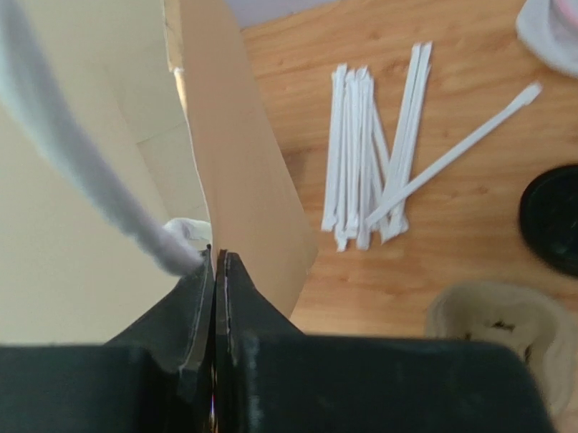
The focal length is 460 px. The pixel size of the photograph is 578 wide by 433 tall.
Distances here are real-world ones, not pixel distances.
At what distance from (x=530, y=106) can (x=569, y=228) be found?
0.184 metres

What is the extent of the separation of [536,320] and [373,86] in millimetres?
363

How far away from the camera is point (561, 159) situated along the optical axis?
52.5 centimetres

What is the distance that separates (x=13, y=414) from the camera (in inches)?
1.14

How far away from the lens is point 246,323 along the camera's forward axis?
8.5cm

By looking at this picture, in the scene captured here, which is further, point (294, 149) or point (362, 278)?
point (294, 149)

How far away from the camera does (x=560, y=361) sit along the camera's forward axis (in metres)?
0.383

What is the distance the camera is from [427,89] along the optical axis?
0.618m

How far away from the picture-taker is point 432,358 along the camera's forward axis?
1.40 inches

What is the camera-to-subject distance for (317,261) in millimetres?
601

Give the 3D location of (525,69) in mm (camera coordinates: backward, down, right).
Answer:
(-574, -171, 268)

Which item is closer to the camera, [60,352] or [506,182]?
[60,352]

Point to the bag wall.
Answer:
(33, 142)

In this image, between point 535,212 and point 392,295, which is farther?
point 392,295

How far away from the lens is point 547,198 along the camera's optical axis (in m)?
0.446

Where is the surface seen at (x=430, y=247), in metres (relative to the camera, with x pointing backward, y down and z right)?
(-0.550, 0.035, 0.155)

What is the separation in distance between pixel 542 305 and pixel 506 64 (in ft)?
1.053

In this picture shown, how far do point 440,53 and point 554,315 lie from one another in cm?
37.5
